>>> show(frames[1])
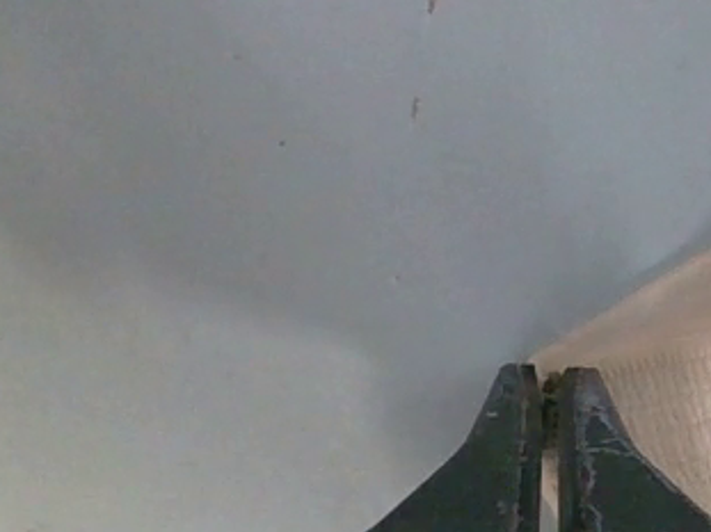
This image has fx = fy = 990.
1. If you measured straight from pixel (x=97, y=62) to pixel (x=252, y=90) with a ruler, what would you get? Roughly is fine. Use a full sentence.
The estimated distance from pixel (x=252, y=90) to pixel (x=97, y=62) is 2 centimetres.
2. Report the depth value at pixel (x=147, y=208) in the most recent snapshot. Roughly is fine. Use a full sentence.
The z-distance from the camera to pixel (x=147, y=208) in the most recent snapshot is 13 centimetres.
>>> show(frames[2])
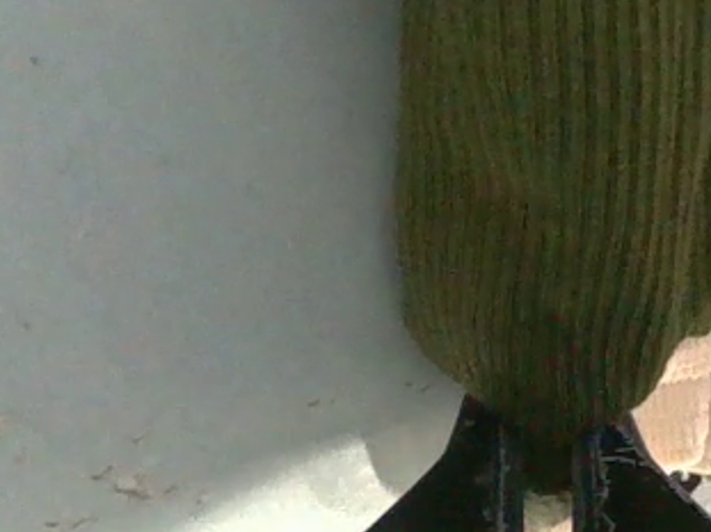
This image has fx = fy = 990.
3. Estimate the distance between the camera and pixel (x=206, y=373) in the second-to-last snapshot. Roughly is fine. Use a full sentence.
Pixel (x=206, y=373) in the second-to-last snapshot lies at roughly 14 centimetres from the camera.
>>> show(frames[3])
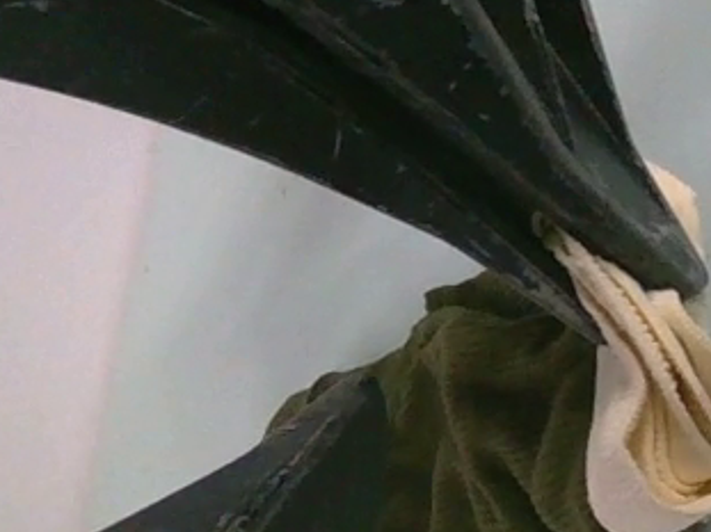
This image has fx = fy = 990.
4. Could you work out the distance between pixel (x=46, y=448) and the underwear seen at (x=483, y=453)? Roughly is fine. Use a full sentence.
The distance of pixel (x=46, y=448) from the underwear seen at (x=483, y=453) is about 57 centimetres.
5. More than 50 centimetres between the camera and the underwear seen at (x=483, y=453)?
Nope
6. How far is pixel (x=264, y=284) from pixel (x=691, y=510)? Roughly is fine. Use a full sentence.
Pixel (x=264, y=284) and pixel (x=691, y=510) are 38 centimetres apart.
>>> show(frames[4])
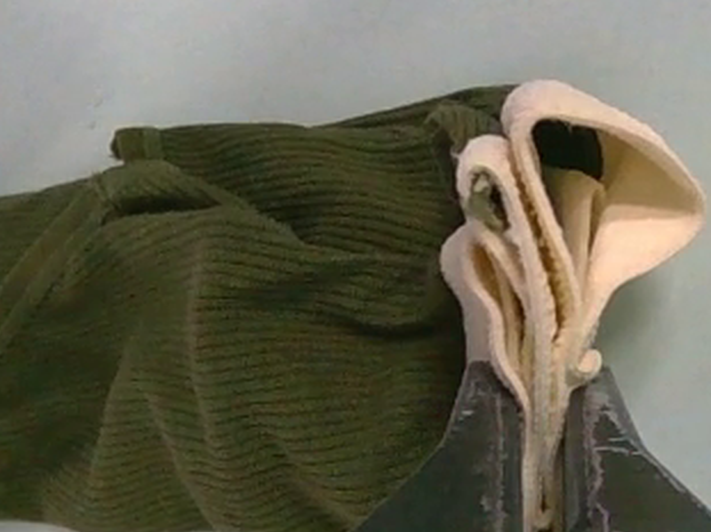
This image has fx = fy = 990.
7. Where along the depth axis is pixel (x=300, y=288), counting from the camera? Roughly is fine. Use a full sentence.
The estimated depth of pixel (x=300, y=288) from the camera is 18 centimetres.
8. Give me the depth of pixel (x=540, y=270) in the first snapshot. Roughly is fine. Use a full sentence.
The camera is separated from pixel (x=540, y=270) in the first snapshot by 14 centimetres.
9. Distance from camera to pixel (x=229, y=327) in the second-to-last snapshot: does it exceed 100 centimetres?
Nope
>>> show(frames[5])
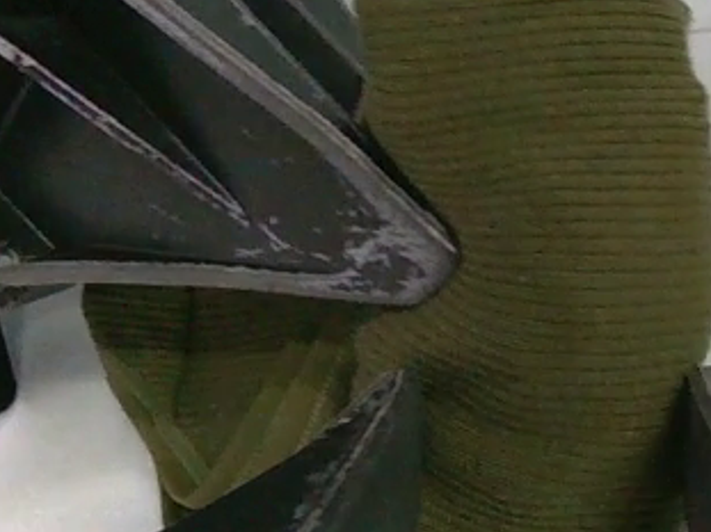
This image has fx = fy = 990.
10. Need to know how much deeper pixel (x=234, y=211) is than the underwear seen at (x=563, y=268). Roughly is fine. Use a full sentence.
Pixel (x=234, y=211) sits deeper in the scene than the underwear seen at (x=563, y=268), by 2 centimetres.
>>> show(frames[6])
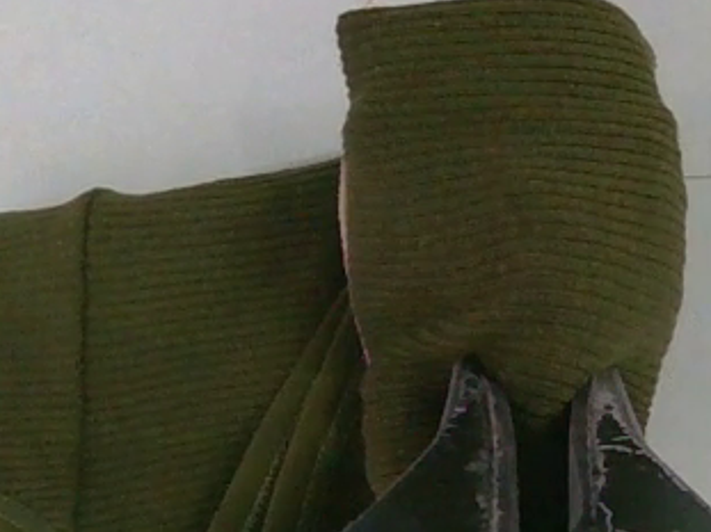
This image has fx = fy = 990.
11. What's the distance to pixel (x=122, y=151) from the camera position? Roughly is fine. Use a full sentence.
From where the picture was taken, pixel (x=122, y=151) is about 21 centimetres away.
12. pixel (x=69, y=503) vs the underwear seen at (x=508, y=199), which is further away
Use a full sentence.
Of the pair pixel (x=69, y=503) and the underwear seen at (x=508, y=199), the one farther out is pixel (x=69, y=503).
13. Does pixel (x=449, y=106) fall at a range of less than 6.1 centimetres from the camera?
Nope
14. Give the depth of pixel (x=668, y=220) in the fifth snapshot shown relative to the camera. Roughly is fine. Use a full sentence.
Pixel (x=668, y=220) in the fifth snapshot shown is at a depth of 13 centimetres.
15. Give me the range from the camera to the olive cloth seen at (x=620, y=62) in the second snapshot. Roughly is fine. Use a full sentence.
The camera's distance to the olive cloth seen at (x=620, y=62) in the second snapshot comes out to 9 centimetres.
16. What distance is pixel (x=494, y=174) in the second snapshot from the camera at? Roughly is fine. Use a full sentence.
Measured from the camera, pixel (x=494, y=174) in the second snapshot is 10 centimetres away.
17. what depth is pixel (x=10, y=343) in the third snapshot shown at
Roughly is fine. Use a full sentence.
The camera's distance to pixel (x=10, y=343) in the third snapshot shown comes out to 74 centimetres.
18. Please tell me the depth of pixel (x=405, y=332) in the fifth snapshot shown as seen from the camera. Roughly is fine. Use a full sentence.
The camera is separated from pixel (x=405, y=332) in the fifth snapshot shown by 16 centimetres.
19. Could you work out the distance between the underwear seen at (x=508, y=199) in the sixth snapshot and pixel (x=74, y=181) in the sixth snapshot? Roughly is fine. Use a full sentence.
The distance separating the underwear seen at (x=508, y=199) in the sixth snapshot and pixel (x=74, y=181) in the sixth snapshot is roughly 11 centimetres.
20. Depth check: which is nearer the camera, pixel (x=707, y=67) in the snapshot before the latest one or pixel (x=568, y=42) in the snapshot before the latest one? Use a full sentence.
Of pixel (x=707, y=67) in the snapshot before the latest one and pixel (x=568, y=42) in the snapshot before the latest one, the one in front from the camera's view is pixel (x=568, y=42) in the snapshot before the latest one.
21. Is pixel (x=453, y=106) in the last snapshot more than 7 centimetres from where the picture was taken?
Yep
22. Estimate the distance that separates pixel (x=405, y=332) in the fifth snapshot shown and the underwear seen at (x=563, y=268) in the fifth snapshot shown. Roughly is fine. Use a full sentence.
The actual distance between pixel (x=405, y=332) in the fifth snapshot shown and the underwear seen at (x=563, y=268) in the fifth snapshot shown is close to 3 centimetres.
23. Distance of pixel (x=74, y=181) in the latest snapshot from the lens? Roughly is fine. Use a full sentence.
Pixel (x=74, y=181) in the latest snapshot has a depth from the camera of 21 centimetres.
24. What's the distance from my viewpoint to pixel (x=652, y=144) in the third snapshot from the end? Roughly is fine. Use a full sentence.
Pixel (x=652, y=144) in the third snapshot from the end appears at a camera distance of 14 centimetres.
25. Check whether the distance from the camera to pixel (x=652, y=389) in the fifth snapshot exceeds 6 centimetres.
Yep
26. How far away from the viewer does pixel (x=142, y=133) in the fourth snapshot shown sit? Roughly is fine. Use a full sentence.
The range from the camera to pixel (x=142, y=133) in the fourth snapshot shown is 22 centimetres.
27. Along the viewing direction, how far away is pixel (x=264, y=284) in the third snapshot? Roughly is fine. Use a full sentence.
In camera coordinates, pixel (x=264, y=284) in the third snapshot has a depth of 51 centimetres.
